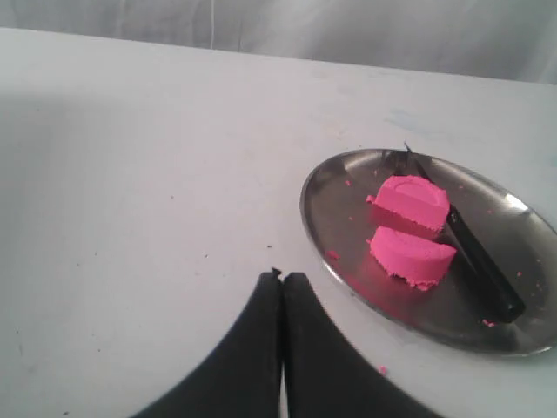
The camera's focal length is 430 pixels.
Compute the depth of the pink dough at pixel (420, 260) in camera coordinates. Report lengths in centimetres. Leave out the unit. 34.3
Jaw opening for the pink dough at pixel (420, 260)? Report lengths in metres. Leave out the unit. 0.036
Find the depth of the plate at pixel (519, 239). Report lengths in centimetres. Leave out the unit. 43.1
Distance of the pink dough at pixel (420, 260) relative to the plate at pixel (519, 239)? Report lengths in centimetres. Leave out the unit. 15.4
